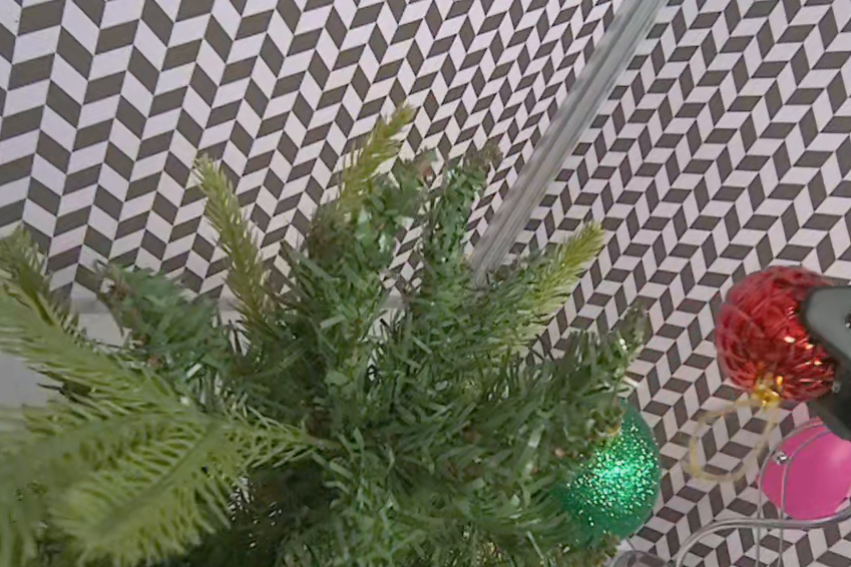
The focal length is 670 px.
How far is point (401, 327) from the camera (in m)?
0.211
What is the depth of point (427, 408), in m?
0.205
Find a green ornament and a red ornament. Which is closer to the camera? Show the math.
Green ornament: pixel (610, 499), depth ≈ 24.1 cm
Red ornament: pixel (777, 361), depth ≈ 27.7 cm
Depths: 24.1 < 27.7
Answer: green ornament
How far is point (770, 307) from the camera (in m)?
0.274
